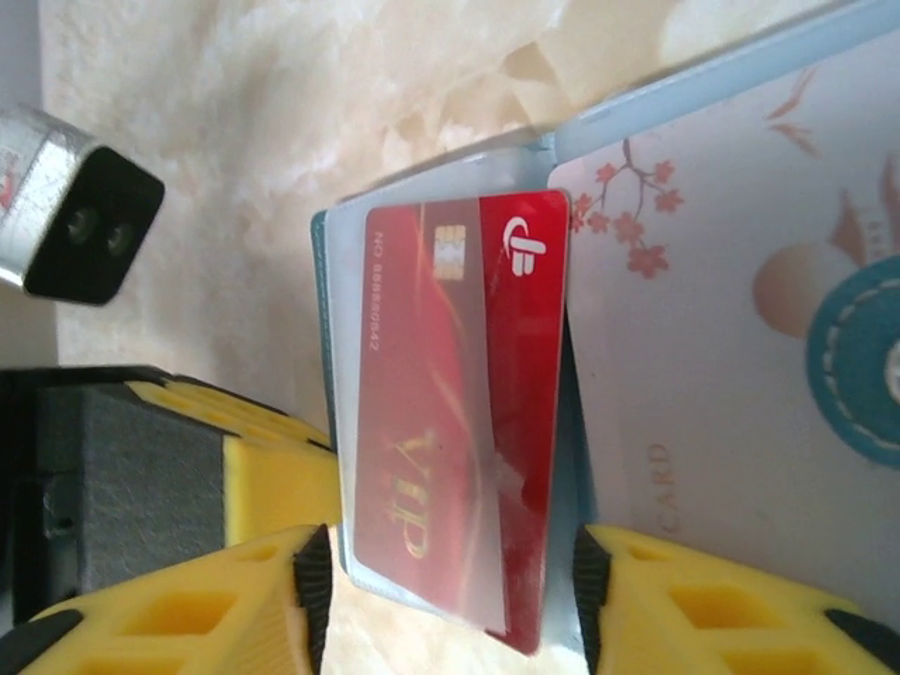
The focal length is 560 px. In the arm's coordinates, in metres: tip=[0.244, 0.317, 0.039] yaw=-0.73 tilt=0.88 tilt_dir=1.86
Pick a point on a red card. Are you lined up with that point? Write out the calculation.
Red card: at (426, 521)
Going straight down, the gripper lands at: (507, 530)
Offset right in the image ≈ -0.022 m
Offset up in the image ≈ -0.004 m
Image right, in the arm's axes = (cos(yaw), sin(yaw)) = (cos(-0.73), sin(-0.73)) = (0.745, -0.667)
Image up, in the arm's axes = (-sin(yaw), cos(yaw)) = (0.667, 0.745)
Move = offset right × image right + offset up × image up = -0.022 × (0.745, -0.667) + (-0.004) × (0.667, 0.745) = (-0.019, 0.012) m
Target = tip + move = (0.244, 0.317) + (-0.019, 0.012) = (0.225, 0.329) m
Distance to move = √((-0.019)² + 0.012²) = 0.022 m
Lined up (within 0.02 m)? 0.022 ≥ 0.02, so no
